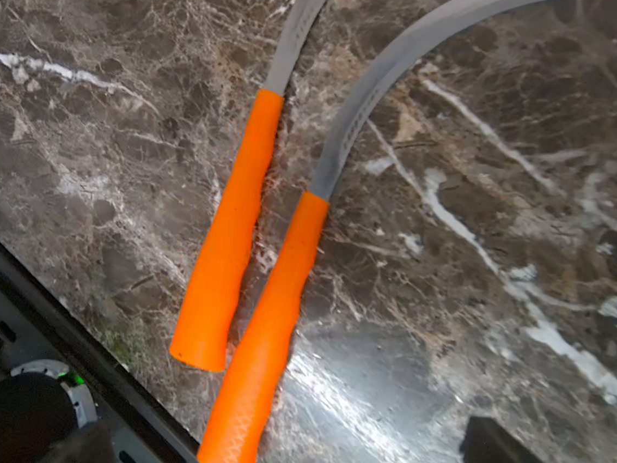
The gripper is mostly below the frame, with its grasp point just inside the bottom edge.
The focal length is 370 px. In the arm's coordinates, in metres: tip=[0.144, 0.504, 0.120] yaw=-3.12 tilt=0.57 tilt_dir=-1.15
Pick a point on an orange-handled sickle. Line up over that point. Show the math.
Orange-handled sickle: pixel (241, 410)
Where the gripper would land: (338, 343)
Offset right in the image ≈ -0.047 m
Offset up in the image ≈ -0.030 m
Image right, in the arm's axes = (cos(yaw), sin(yaw)) = (cos(-3.12), sin(-3.12)) = (-1.000, -0.022)
Image up, in the arm's axes = (-sin(yaw), cos(yaw)) = (0.022, -1.000)
Move = offset right * image right + offset up * image up = -0.047 * (-1.000, -0.022) + (-0.030) * (0.022, -1.000) = (0.046, 0.031) m
Target = tip + move = (0.144, 0.504) + (0.046, 0.031) = (0.190, 0.535) m
Distance to move = sqrt(0.046^2 + 0.031^2) = 0.055 m
Lined up before moving (within 0.02 m)? 0.055 >= 0.02, so no
